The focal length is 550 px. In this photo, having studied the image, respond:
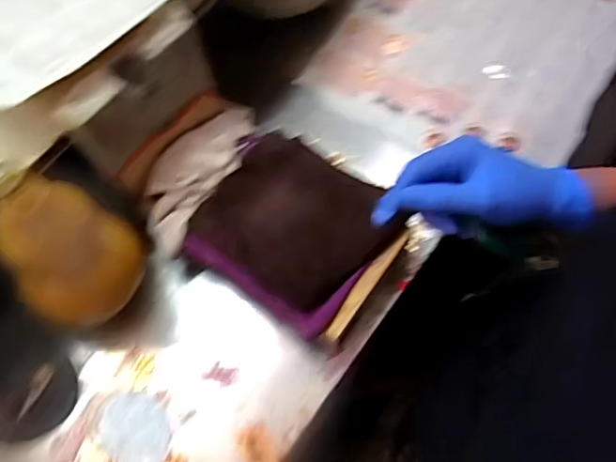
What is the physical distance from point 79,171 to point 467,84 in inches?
15.25

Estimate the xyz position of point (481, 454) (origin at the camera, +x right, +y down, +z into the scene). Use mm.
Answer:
(162, 209, 511)

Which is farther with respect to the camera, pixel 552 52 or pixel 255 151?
pixel 552 52

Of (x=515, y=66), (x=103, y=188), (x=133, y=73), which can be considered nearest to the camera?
(x=133, y=73)

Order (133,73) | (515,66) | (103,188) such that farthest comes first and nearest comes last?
(515,66)
(103,188)
(133,73)

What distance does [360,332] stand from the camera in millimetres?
467

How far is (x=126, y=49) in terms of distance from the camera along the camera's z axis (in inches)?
16.19

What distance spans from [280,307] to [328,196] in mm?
103

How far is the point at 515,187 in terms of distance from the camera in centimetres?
38.9

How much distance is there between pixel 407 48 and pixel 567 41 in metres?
0.17

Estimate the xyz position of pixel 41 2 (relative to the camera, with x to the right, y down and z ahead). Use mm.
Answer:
(-236, -203, 485)

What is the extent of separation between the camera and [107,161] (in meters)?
0.45

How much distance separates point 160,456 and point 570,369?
1.238ft

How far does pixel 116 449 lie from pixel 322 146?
1.096 feet

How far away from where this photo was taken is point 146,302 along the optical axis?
500mm

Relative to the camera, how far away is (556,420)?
1.664ft

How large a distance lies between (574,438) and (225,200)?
0.38 m

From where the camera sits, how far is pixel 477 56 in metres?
0.58

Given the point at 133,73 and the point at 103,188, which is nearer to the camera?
the point at 133,73

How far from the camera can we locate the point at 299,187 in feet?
1.53

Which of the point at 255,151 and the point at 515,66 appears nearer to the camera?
the point at 255,151

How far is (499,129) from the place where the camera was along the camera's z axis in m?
0.54

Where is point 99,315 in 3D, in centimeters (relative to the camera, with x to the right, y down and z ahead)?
(-17.6, 7.2, 45.9)
